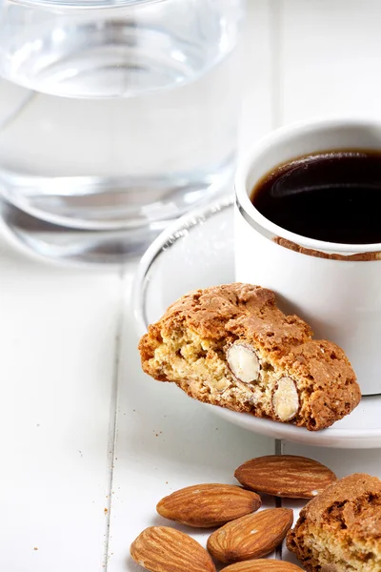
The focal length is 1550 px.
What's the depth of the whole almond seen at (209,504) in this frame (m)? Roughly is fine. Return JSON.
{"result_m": 0.35}
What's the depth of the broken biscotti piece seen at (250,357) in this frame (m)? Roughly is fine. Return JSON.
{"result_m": 0.36}
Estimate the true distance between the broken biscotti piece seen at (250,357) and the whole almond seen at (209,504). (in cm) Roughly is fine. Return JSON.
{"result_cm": 3}
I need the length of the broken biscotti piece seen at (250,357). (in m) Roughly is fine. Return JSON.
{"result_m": 0.05}
